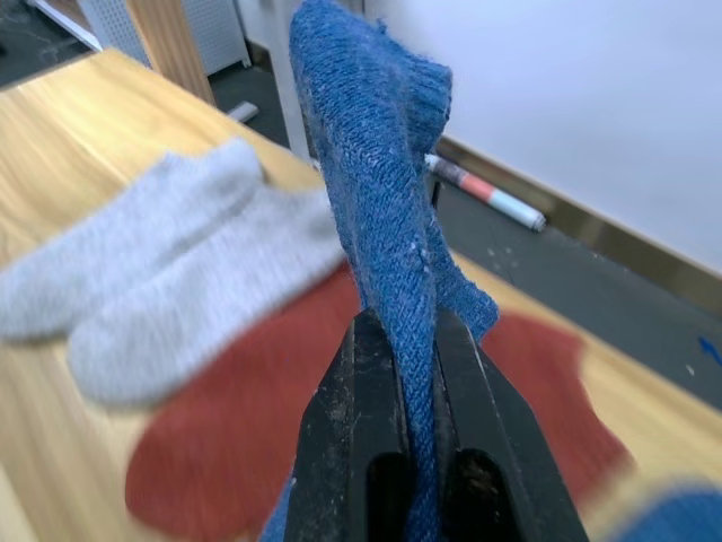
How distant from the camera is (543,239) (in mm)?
1112

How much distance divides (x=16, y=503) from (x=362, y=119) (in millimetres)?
231

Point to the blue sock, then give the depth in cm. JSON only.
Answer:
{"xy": [379, 159], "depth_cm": 9.0}

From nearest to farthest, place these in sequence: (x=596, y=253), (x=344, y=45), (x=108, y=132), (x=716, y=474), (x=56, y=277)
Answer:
(x=344, y=45) < (x=716, y=474) < (x=56, y=277) < (x=108, y=132) < (x=596, y=253)

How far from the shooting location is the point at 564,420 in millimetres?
200

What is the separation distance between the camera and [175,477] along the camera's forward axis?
186mm

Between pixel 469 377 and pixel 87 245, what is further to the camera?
pixel 87 245

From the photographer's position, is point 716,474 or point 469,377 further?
point 716,474

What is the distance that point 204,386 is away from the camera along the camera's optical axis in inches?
8.23

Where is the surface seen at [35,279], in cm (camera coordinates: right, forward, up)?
(-19.5, 25.8, -0.7)

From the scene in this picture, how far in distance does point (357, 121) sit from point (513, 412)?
0.07 meters

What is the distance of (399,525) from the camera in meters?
0.06

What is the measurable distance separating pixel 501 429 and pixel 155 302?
0.742 ft

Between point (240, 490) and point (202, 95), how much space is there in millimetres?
409

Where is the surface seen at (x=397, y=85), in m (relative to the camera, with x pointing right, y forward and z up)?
(0.009, 0.105, 0.044)

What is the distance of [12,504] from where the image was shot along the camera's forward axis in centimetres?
19.5

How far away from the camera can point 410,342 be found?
0.241 feet

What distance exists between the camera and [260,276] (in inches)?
9.94
